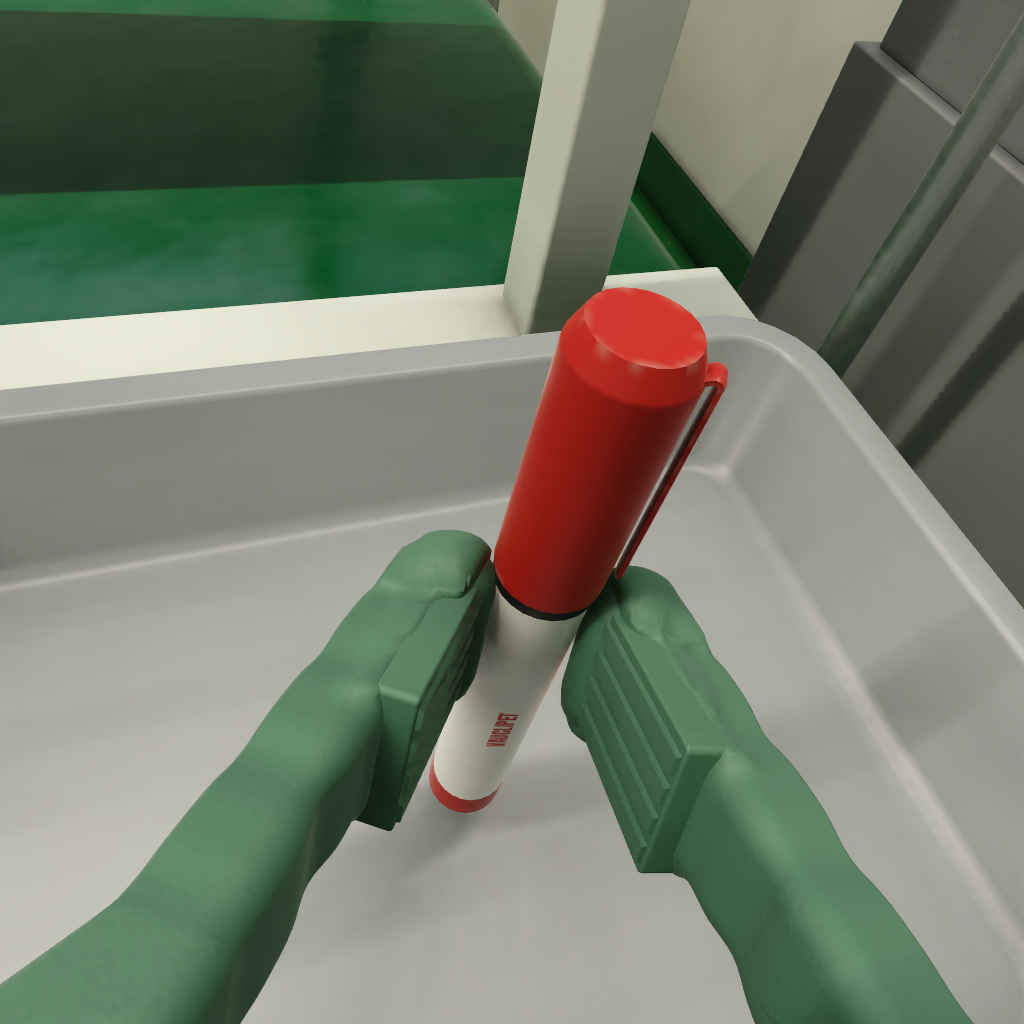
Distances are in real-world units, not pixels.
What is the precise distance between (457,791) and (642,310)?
12.4 cm

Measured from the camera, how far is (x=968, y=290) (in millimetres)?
417

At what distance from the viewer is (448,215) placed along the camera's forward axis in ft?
1.235

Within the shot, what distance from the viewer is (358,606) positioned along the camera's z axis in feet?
0.362

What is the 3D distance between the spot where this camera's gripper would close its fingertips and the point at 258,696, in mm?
110

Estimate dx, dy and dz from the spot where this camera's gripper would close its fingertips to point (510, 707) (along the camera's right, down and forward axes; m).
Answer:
(-0.003, 0.016, 0.010)

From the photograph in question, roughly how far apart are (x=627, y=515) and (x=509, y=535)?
19mm

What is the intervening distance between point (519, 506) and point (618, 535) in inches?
0.55

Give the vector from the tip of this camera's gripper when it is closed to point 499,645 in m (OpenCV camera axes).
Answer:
(-0.005, 0.003, -0.003)

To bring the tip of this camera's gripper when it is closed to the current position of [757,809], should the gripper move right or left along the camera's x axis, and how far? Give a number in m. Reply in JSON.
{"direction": "right", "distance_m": 0.025}

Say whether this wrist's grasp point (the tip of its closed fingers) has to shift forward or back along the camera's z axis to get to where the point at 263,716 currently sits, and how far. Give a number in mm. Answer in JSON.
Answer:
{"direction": "forward", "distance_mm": 75}

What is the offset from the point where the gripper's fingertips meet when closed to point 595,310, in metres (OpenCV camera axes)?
(0.007, -0.042, -0.044)

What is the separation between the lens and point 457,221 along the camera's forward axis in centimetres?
37.5

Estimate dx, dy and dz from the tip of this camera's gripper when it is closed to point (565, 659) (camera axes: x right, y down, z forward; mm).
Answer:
(13, 24, 101)

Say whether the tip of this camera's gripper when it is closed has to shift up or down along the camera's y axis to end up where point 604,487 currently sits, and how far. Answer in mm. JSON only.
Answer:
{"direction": "up", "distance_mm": 22}

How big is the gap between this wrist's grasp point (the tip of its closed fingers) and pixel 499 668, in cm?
0.9

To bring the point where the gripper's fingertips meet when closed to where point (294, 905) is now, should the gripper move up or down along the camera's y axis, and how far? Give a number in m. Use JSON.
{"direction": "down", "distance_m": 0.020}

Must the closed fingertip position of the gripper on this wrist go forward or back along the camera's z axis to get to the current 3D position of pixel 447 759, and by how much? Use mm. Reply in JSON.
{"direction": "forward", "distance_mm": 37}

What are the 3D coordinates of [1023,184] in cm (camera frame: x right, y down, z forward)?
(24.4, -15.6, 38.1)

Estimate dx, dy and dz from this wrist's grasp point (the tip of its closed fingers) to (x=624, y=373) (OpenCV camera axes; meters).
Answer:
(0.009, -0.034, -0.048)
